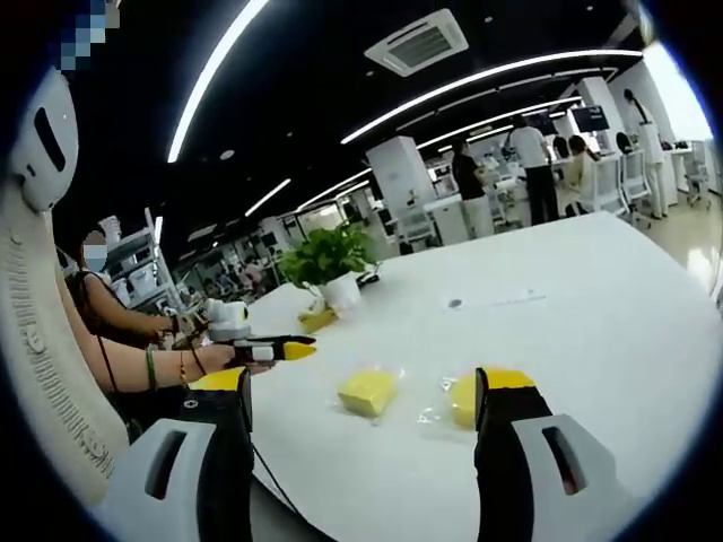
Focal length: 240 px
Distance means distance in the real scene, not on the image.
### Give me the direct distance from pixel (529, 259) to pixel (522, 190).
~2.50 m

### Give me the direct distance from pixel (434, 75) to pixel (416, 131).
~2.87 m

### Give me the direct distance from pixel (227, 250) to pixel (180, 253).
~1.32 m

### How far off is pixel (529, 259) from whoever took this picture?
~0.63 m

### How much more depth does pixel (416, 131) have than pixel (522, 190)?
~2.80 m

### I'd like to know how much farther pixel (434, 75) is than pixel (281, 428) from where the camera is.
~2.07 m

